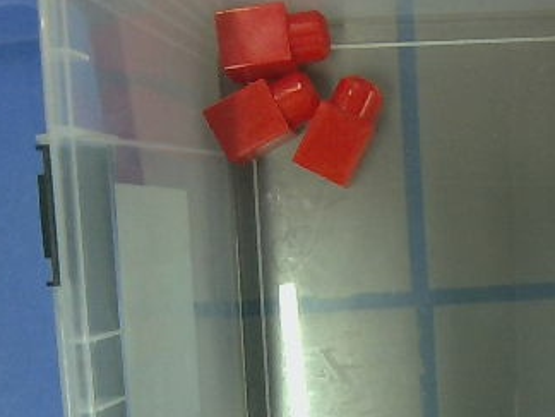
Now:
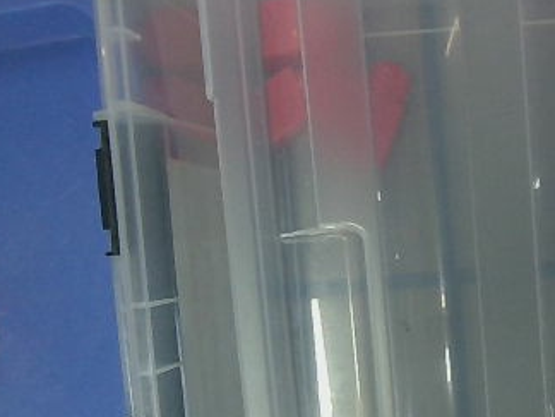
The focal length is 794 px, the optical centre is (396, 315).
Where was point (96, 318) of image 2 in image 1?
[54, 329]
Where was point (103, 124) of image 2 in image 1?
[45, 149]
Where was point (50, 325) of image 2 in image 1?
[6, 335]
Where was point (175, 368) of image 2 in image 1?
[119, 402]
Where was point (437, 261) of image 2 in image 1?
[407, 282]
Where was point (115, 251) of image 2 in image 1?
[56, 281]
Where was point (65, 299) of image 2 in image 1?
[22, 309]
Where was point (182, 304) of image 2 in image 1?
[126, 336]
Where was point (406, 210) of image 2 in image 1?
[377, 228]
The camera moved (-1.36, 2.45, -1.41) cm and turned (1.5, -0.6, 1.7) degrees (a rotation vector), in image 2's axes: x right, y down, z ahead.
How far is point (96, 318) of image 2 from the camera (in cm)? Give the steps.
Match in image 1: (54, 329)
Lens distortion: small
With the camera's turn undone = (54, 329) rotated by (-1.5, 0.6, -1.7) degrees = (64, 360)
Parallax in y = 360 - 318 = 42 px
Pixels from centre = 360 - 315 = 45 px
Depth = (focal length · move down - pixels from centre · move ahead) / parallax = (794 · 2.45 - 45 · (-1.41)) / 42 = (1945.3 - (-63.45)) / 42 = 2008.75 / 42 = 47.8 cm
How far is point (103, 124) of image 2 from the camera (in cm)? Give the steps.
Match in image 1: (45, 149)
Lens distortion: small
With the camera's turn undone = (45, 149) rotated by (-1.5, 0.6, -1.7) degrees = (52, 182)
Parallax in y = 182 - 124 = 58 px
Pixels from centre = 182 - 315 = -133 px
Depth = (focal length · move down - pixels from centre · move ahead) / parallax = (794 · 2.45 - (-133) · (-1.41)) / 58 = (1945.3 - 187.53) / 58 = 1757.77 / 58 = 30.3 cm
